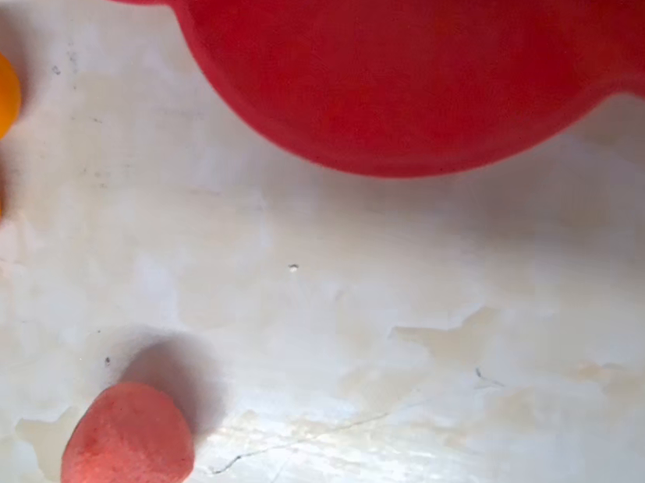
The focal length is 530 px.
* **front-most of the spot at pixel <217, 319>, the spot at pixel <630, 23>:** the spot at pixel <630, 23>
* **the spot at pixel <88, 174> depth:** 0.172 metres
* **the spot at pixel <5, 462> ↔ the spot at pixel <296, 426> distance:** 0.125 metres
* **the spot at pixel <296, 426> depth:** 0.176 metres
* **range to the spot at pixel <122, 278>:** 0.177 metres
